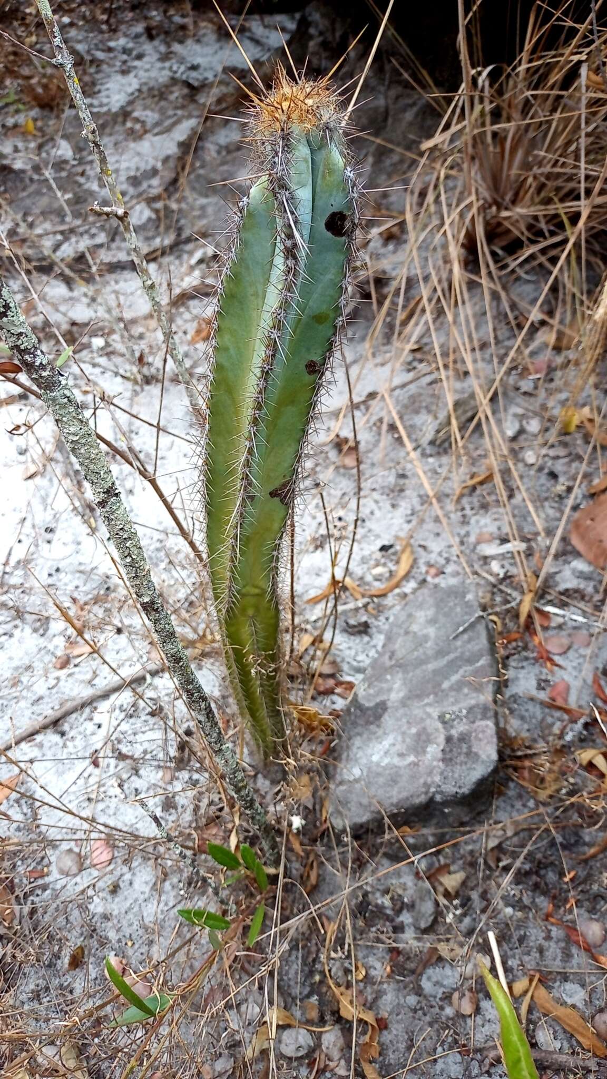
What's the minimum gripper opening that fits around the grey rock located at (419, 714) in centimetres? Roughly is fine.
8 centimeters.

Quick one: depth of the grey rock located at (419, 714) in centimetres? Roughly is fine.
44 centimeters.

